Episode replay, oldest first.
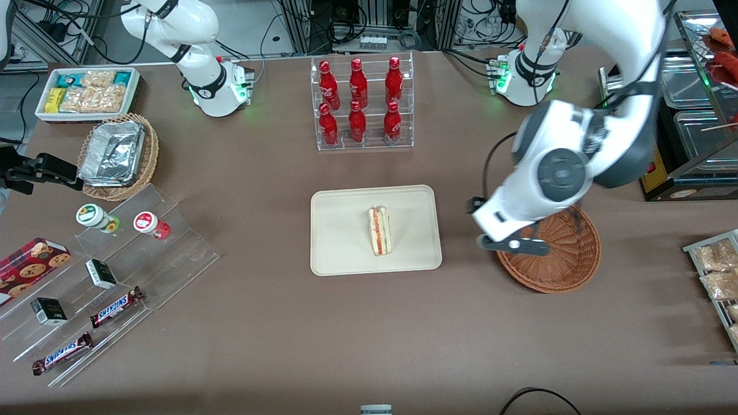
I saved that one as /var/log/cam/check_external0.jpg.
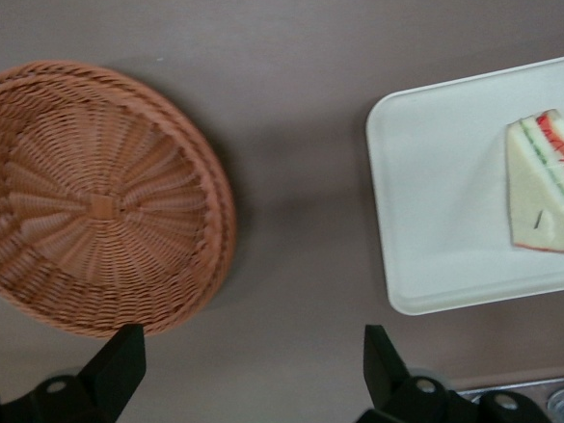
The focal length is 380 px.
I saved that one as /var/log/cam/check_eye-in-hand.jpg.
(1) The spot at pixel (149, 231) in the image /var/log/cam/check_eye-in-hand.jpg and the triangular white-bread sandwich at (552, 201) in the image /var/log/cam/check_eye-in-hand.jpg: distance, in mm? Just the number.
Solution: 409
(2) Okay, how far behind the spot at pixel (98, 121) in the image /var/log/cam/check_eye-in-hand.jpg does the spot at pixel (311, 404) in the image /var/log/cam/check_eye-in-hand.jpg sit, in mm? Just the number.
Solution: 150
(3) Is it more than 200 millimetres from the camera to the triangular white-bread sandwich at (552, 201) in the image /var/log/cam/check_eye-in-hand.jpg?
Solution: yes
